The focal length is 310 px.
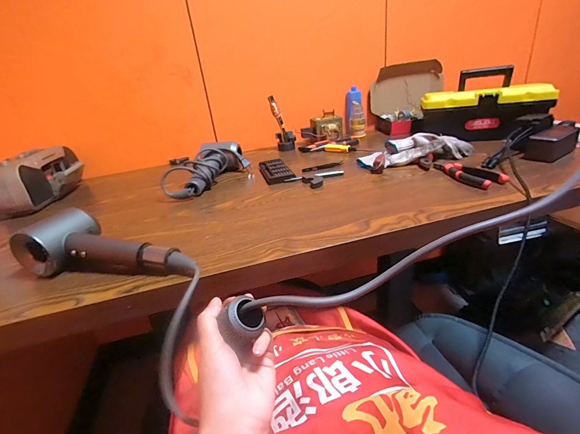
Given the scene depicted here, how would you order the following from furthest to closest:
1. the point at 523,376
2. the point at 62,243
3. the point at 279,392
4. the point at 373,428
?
the point at 62,243 > the point at 523,376 > the point at 279,392 > the point at 373,428

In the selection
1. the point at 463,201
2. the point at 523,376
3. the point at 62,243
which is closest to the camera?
the point at 523,376

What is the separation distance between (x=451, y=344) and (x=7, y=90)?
1.148 m

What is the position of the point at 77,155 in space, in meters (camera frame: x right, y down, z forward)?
(-0.631, -0.184, 0.921)

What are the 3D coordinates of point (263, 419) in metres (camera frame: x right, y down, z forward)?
(-0.019, 0.151, 0.230)

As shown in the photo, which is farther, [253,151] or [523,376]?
[253,151]

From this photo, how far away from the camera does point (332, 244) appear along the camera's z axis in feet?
1.514

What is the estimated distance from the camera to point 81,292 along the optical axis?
0.409 m

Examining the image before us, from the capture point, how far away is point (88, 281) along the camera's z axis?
0.432m

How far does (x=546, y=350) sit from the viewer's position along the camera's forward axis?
2.996 feet

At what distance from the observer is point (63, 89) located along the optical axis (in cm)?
83.9

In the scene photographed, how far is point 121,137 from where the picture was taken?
942mm

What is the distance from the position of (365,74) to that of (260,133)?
1.329 ft

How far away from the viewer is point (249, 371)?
0.266 m

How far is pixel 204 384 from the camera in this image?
0.770ft

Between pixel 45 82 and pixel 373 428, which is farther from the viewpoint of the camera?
pixel 45 82

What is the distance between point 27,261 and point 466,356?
2.183 ft

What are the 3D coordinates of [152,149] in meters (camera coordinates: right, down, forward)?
(-0.434, -0.215, 0.979)

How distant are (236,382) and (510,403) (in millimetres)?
372

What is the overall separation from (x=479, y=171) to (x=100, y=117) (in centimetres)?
98.5

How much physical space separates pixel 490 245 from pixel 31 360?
1.493 meters

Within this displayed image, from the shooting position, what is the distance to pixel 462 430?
197 mm

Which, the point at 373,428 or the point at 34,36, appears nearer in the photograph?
the point at 373,428
